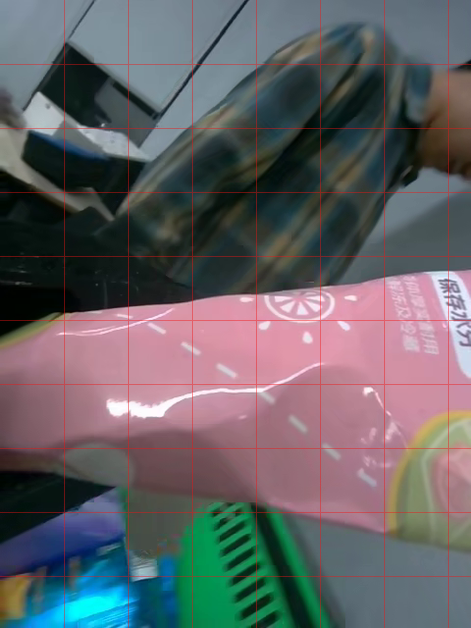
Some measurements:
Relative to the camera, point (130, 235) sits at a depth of 475 millimeters.
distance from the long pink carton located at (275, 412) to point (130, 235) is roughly 454 millimeters
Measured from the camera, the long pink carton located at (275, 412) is 54 millimeters away.
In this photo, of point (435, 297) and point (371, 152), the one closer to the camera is point (435, 297).
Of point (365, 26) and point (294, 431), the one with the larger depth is point (365, 26).
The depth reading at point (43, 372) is 59 millimeters.
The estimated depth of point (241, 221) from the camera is 564 millimeters.
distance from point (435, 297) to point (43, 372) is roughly 62 millimeters
